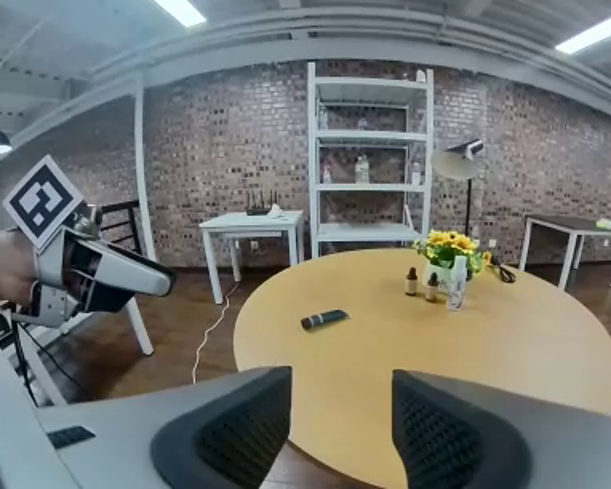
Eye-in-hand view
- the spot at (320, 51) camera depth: 217.8 centimeters
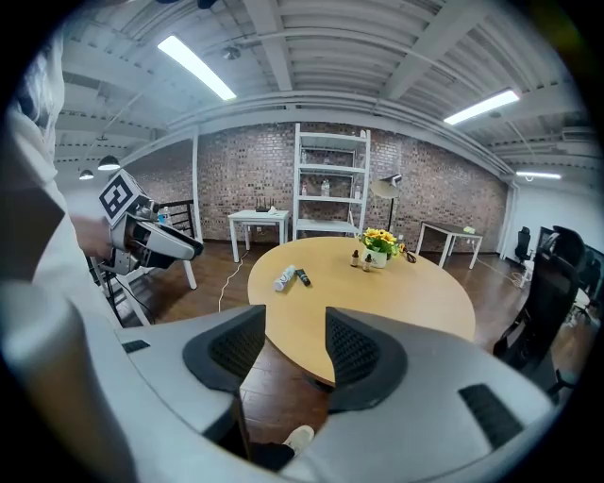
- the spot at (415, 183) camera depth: 222.7 centimeters
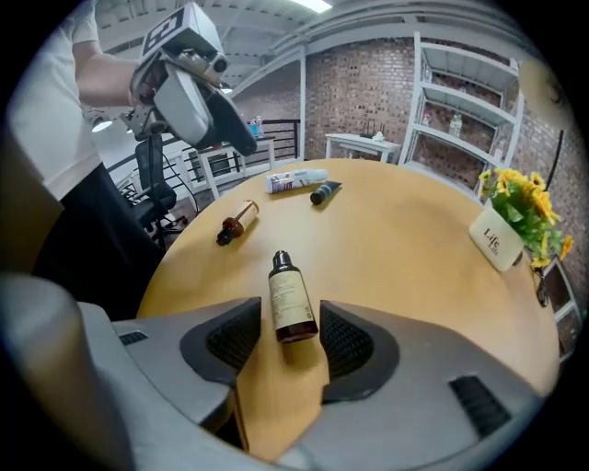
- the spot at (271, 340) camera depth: 9.6 centimeters
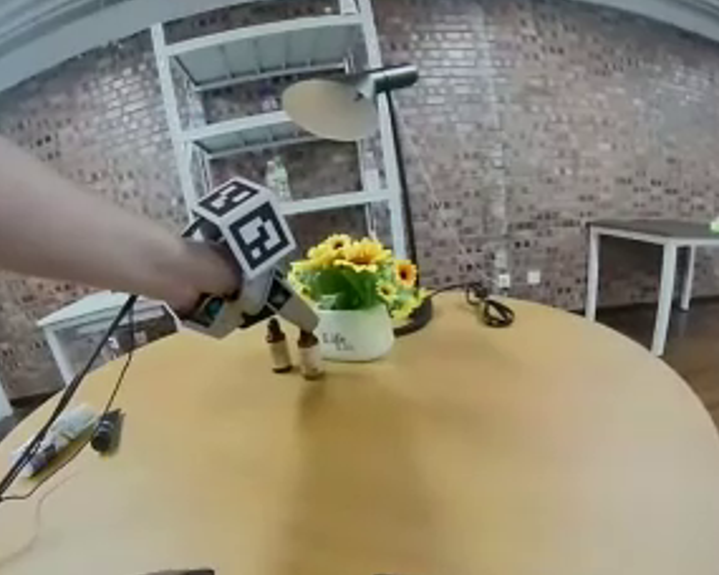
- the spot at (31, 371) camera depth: 232.2 centimeters
